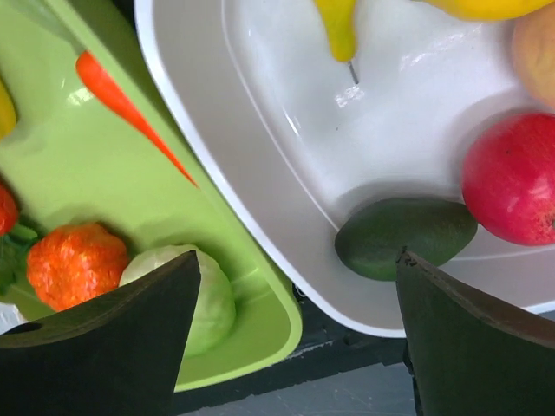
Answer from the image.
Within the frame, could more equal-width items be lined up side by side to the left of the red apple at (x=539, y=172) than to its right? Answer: yes
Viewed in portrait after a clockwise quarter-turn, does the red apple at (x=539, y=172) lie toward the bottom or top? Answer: bottom
